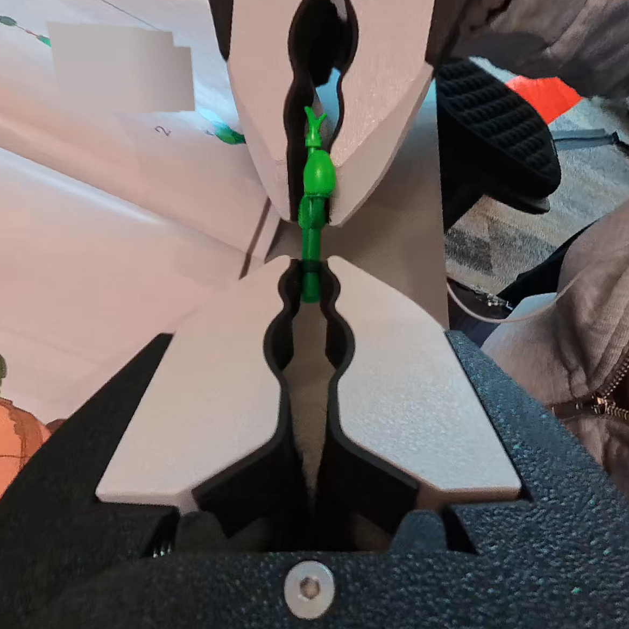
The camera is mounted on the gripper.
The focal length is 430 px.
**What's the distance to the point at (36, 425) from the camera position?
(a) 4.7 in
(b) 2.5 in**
a

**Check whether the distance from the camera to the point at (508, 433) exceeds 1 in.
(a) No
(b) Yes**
b

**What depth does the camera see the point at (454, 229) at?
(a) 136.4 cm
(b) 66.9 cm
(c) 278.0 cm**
a

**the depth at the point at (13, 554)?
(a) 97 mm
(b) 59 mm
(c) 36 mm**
b

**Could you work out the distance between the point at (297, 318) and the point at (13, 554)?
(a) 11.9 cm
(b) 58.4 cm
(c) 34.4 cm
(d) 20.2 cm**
a

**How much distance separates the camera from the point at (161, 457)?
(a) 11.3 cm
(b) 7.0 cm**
b

